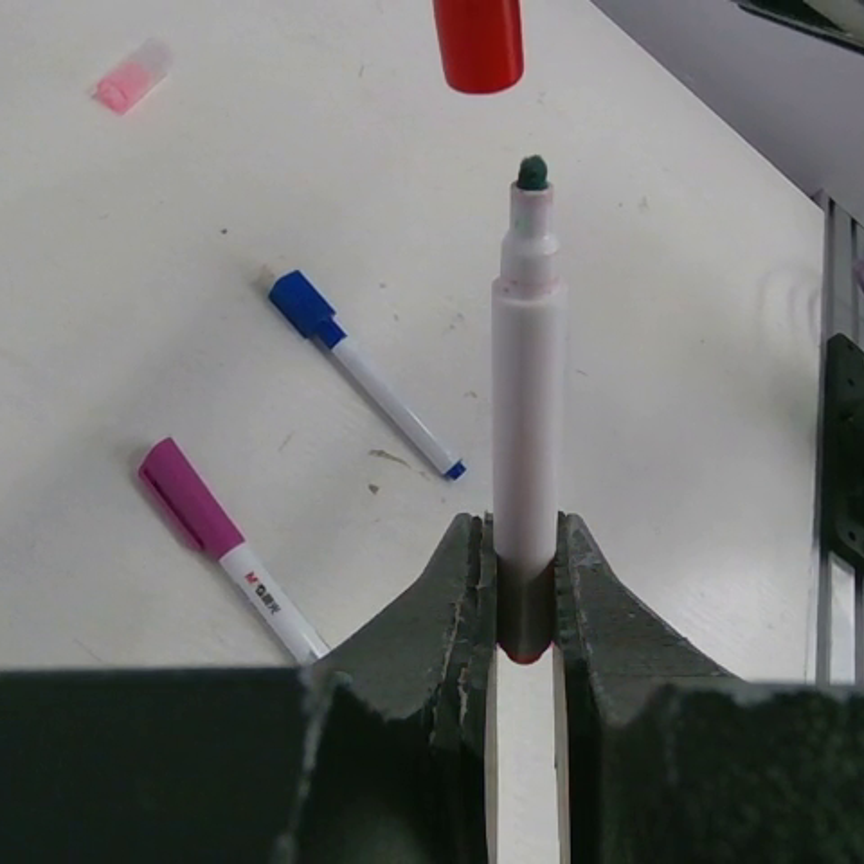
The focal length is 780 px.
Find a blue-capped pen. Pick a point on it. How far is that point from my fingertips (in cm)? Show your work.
Where the fingertips would meet: pixel (531, 535), depth ≈ 14.9 cm
Blue-capped pen: pixel (297, 301), depth ≈ 30.4 cm
Forward = object depth − fingertip depth = 30.4 − 14.9 = 15.5 cm
Right of the fingertips ≈ -9.2 cm
Down from the fingertips ≈ -7.2 cm
Straight-line distance = √(forward² + right² + down²) = √(15.5² + (-9.2)² + (-7.2)²) = 19.4 cm
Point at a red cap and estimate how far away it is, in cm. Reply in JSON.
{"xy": [499, 62], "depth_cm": 8.3}
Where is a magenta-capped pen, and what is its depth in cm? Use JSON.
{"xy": [182, 494], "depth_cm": 24.5}
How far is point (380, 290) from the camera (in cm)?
34.4
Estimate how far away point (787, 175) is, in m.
0.715
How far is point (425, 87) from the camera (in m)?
0.436
